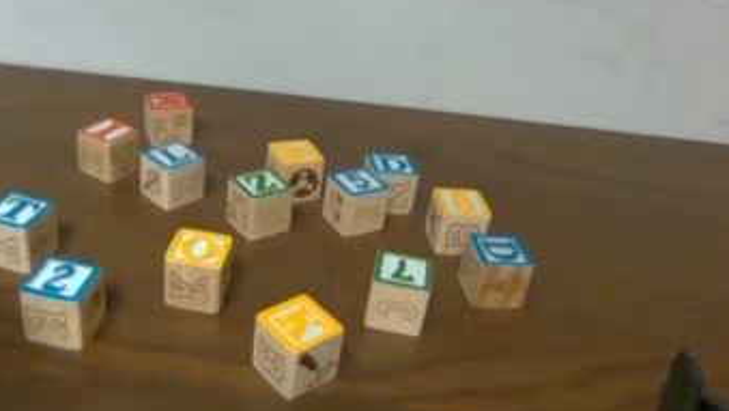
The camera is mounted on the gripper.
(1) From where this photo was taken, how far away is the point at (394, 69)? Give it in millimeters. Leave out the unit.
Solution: 603
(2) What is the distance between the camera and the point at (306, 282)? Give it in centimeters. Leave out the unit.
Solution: 39.2
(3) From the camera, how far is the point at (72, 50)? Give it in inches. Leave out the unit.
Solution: 22.9
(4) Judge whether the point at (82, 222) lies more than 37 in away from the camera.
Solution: no
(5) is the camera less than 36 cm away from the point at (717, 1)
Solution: no
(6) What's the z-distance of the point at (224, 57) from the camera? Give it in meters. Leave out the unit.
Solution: 0.591
